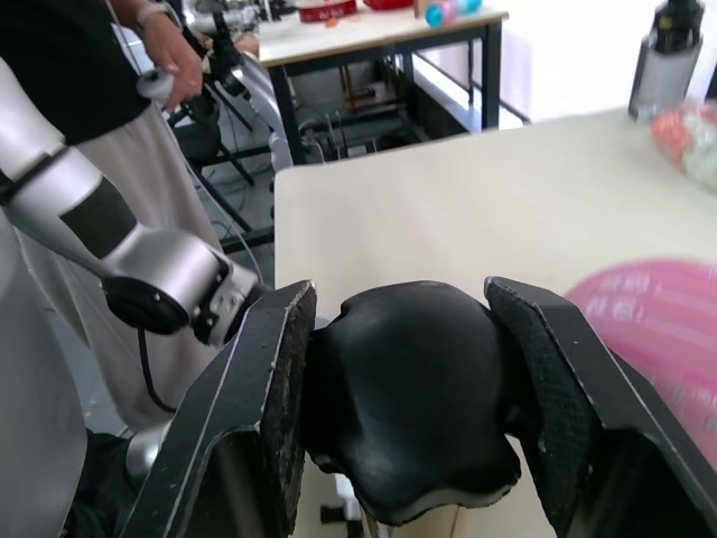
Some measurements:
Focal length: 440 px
what depth is the T-handle at 410,421 at
Options: 3.8 centimetres | 6.9 centimetres | 2.1 centimetres

6.9 centimetres

what depth is the point at 475,493 at
Options: 1.5 centimetres | 3.2 centimetres | 0.7 centimetres | 6.7 centimetres

6.7 centimetres

what depth is the point at 580,404 at
Options: 6.0 centimetres | 12.1 centimetres

6.0 centimetres

